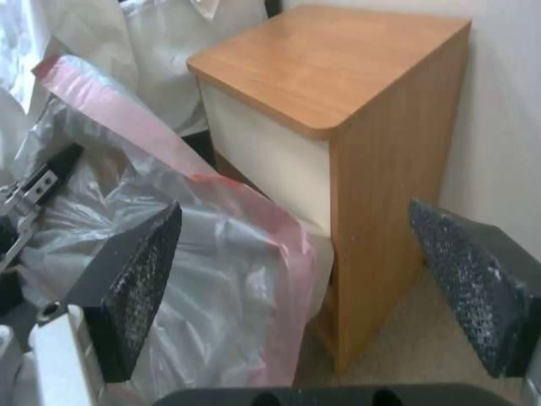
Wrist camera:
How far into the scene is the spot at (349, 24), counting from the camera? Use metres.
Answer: 0.526 m
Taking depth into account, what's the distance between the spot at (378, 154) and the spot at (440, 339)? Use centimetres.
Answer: 41.8 cm
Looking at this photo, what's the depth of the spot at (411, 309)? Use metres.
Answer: 0.650 m
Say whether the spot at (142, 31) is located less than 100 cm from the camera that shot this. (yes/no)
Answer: yes
